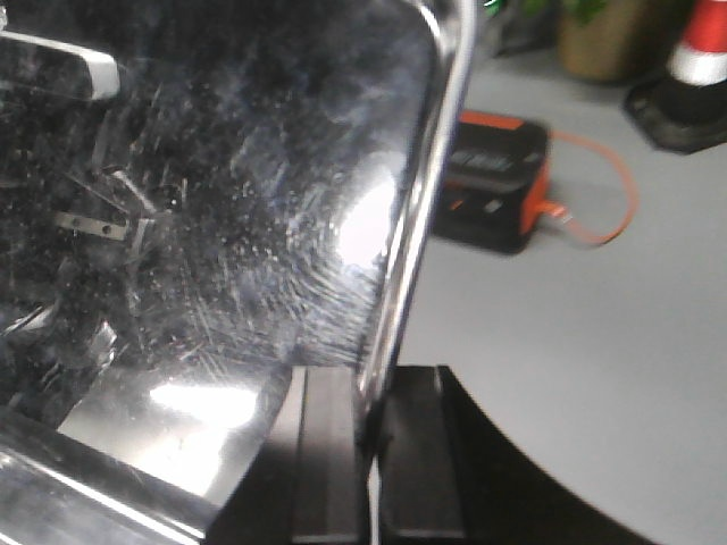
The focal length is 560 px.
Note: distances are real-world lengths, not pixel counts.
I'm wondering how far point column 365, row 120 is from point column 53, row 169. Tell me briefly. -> Approximately 118 mm.
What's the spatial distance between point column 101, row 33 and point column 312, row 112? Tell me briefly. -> Approximately 84 mm.
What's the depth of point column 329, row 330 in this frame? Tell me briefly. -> Depth: 143 mm.
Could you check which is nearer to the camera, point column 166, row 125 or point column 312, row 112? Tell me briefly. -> Point column 312, row 112 is closer.
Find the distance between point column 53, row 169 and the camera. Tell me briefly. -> I'd say 194 mm.
